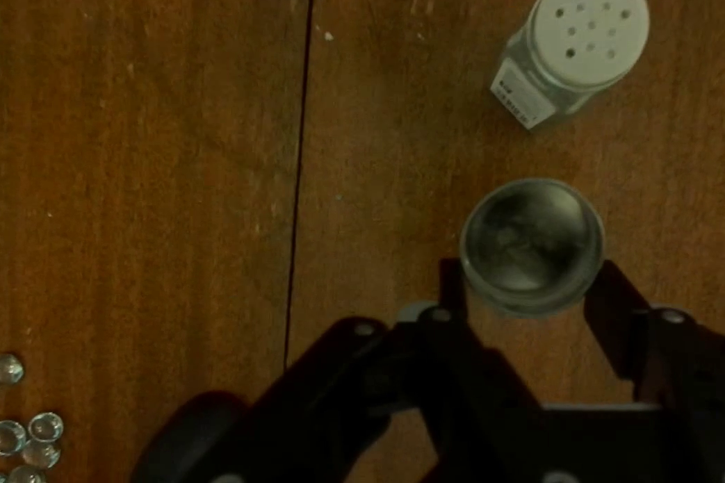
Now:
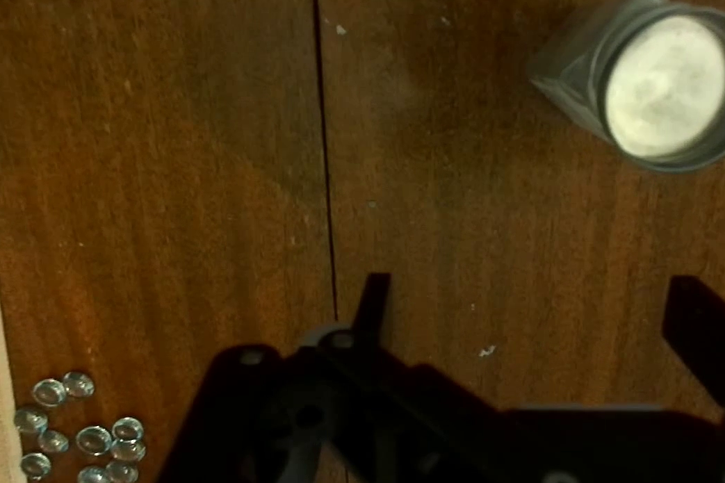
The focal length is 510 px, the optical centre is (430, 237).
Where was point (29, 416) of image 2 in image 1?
out of view
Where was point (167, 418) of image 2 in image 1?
[91, 419]
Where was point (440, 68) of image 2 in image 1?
[413, 76]
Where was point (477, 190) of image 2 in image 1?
[439, 192]
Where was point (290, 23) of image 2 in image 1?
[285, 27]
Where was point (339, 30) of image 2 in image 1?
[327, 36]
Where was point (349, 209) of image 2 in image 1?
[316, 201]
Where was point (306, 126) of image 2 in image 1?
[286, 118]
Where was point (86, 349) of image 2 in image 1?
[25, 330]
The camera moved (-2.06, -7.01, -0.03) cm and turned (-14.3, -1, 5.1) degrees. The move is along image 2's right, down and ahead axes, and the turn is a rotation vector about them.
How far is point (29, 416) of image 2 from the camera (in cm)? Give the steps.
Same point in image 1: out of view, so can't triangulate
Depth by eye ≈ 33.2 cm
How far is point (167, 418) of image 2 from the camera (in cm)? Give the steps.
Same point in image 1: (91, 419)
Lens distortion: small
Corrected for the turn = (91, 419) rotated by (14.3, 1, -5.1) degrees = (134, 310)
Parallax in y = 310 − 418 = -108 px
Pixels from centre = 310 − 237 = 73 px
Depth = (focal length × move down − pixels from centre × move ahead) / parallax = (510 × (-7.01) − 73 × (-0.03)) / (-108) = (-3575.1 − (-2.19)) / (-108) = -3572.91 / (-108) = 33.1 cm
